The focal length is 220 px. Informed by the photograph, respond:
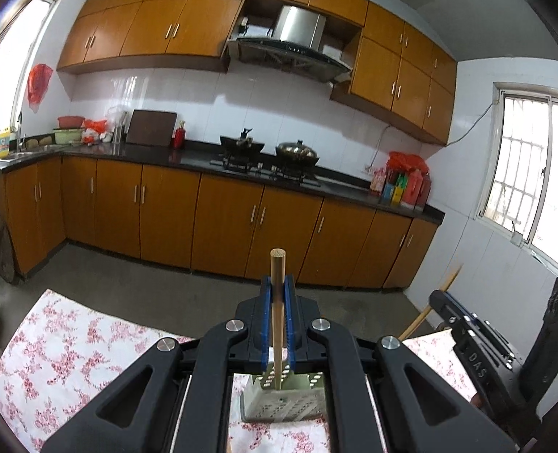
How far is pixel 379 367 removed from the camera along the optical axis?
0.063 meters

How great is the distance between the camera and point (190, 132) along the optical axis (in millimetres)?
1583

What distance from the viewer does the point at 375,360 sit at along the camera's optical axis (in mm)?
66

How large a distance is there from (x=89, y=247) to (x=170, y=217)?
86.8cm

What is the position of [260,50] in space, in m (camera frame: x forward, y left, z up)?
(1.137, 0.119, 1.166)

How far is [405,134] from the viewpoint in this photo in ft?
6.026

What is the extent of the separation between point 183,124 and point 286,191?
1.016 meters

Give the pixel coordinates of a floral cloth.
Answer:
[62,352]

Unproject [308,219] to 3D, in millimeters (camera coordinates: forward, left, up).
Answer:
(1409, -187, 46)

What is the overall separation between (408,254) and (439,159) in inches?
38.31

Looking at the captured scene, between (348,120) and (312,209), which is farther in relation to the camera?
(348,120)

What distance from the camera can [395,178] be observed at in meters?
1.862

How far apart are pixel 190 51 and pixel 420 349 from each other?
73.04 inches

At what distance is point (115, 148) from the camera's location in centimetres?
123.1

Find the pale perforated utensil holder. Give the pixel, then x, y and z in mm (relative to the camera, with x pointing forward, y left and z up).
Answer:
(284, 403), at (200, -7, -206)

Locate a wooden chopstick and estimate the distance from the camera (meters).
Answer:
(278,280), 0.115 meters

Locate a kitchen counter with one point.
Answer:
(206, 161)

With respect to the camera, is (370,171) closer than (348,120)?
No

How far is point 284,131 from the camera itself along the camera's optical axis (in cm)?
169.9

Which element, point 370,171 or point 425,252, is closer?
point 425,252

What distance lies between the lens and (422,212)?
67.00 inches
